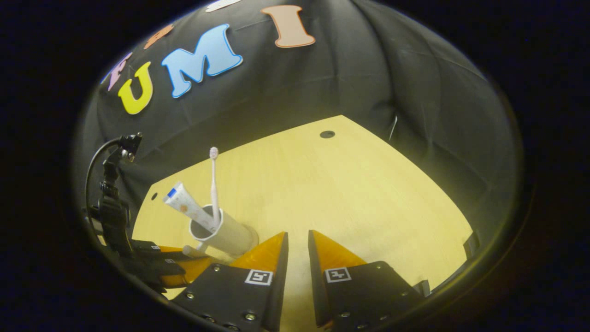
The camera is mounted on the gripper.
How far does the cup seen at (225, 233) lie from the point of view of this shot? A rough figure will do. about 0.20 metres
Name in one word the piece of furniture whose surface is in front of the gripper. Table
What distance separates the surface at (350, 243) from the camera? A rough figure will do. about 0.23 metres
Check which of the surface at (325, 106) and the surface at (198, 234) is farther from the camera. the surface at (325, 106)
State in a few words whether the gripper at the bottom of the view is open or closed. Open
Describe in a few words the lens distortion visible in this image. Strong fisheye with dark edges
